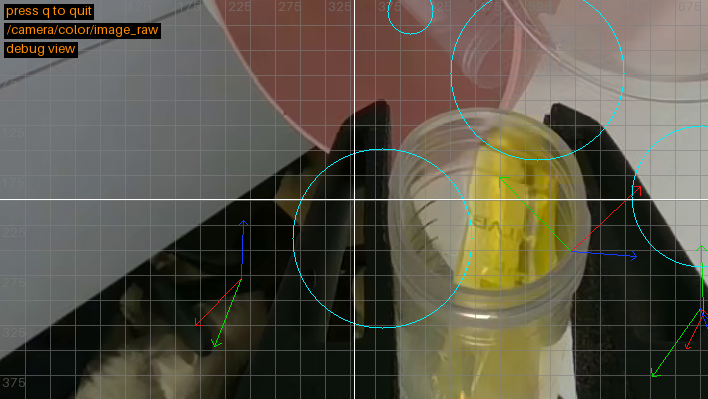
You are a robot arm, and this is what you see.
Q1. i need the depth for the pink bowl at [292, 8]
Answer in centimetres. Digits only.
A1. 29.9

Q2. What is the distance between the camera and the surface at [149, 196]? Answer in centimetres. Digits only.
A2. 64.3

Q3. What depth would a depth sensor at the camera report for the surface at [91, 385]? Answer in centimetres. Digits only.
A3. 98.3

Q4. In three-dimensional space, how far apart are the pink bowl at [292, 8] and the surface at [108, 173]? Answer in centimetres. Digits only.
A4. 30.1

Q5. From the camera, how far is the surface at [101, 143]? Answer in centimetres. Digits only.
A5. 50.4

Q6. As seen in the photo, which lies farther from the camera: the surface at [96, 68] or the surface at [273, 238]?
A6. surface at [273, 238]

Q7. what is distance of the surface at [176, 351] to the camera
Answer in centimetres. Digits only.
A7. 103.5

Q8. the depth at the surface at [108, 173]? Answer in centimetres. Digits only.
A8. 54.6

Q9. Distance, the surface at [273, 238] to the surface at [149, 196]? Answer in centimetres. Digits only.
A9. 55.5

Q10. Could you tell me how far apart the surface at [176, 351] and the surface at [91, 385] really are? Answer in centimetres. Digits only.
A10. 11.6

